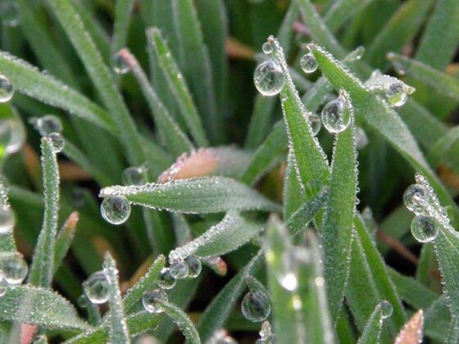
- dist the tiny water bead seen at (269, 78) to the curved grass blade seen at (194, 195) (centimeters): 1
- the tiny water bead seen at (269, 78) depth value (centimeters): 7
